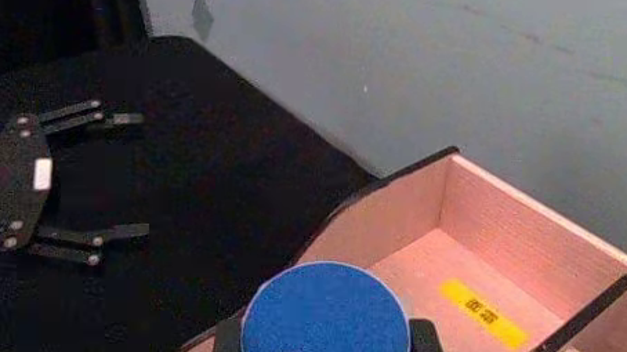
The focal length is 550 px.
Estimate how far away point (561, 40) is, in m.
0.317
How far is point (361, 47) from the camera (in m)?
0.476
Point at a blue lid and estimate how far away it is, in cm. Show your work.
Location: (326, 340)
Edge pixels: (242, 340), (409, 340)
Size in pixels = 409 - 242 = 167 px
Actual size ~ 4.6 cm
Distance from the camera = focal length * actual size / size in pixels = 550 * 4.6 / 167 = 15.1 cm
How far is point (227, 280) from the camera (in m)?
0.412
